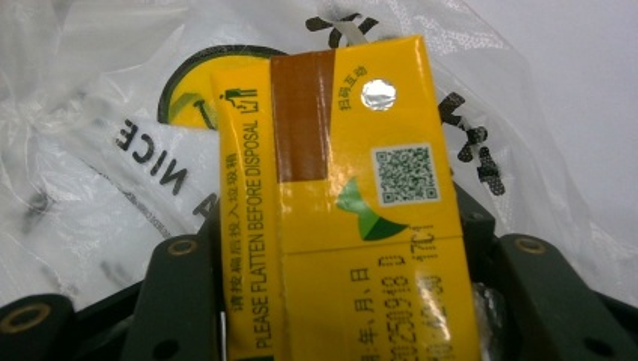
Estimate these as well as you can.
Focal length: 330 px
> Estimate how far the spot at (450, 115) lies from the spot at (208, 63) in the physical scene. In inches, please. Digits only.
5.1
> Camera-to-spot at (620, 151) range in inches? Digits only.
6.1
> Is the spot at (208, 63) nearer to the point the photo was taken from than the spot at (450, 115)?
no
> what is distance of the spot at (552, 100) to the camera
In inches, please. Digits only.
6.4
> Tell me if the spot at (188, 143) is beyond 20in from the camera.
no
> How far apart are the spot at (166, 18) and the spot at (552, 100) in real space, point to point in inches? Digits only.
8.3
